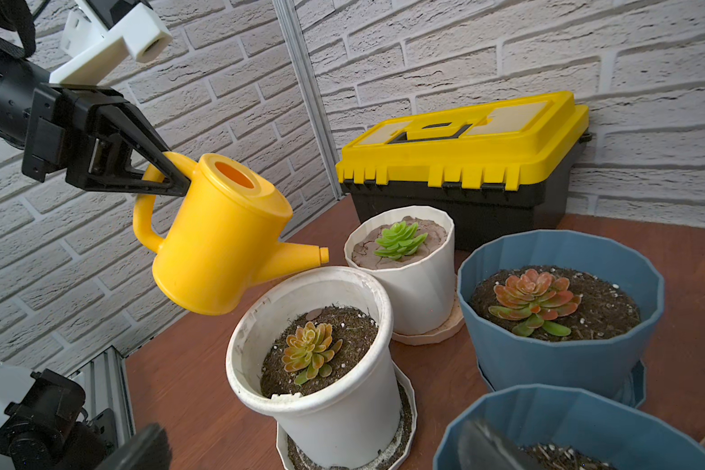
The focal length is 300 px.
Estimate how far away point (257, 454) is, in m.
0.373
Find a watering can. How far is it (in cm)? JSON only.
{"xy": [221, 239], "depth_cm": 26.4}
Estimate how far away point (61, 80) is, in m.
0.237
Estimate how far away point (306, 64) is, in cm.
80.0
